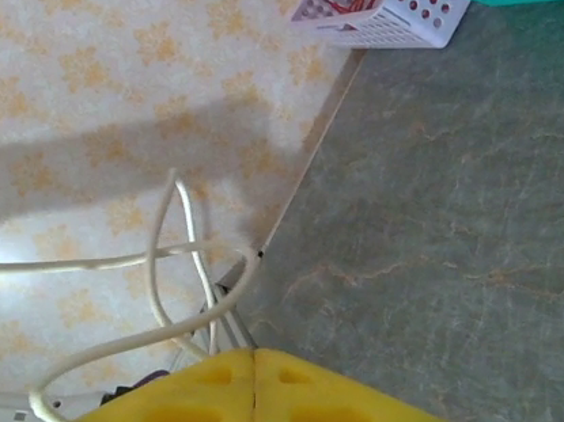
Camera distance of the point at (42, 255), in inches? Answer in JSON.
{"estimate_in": 26.1}

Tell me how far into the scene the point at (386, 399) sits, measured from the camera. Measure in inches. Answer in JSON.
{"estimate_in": 3.0}

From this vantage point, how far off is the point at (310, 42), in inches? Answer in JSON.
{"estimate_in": 27.4}

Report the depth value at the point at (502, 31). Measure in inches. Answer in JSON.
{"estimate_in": 17.1}

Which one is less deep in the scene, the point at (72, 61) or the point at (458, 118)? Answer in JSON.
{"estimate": "point at (458, 118)"}

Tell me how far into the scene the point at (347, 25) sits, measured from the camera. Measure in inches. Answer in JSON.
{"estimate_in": 22.3}

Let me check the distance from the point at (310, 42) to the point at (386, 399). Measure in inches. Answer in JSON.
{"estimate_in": 26.4}

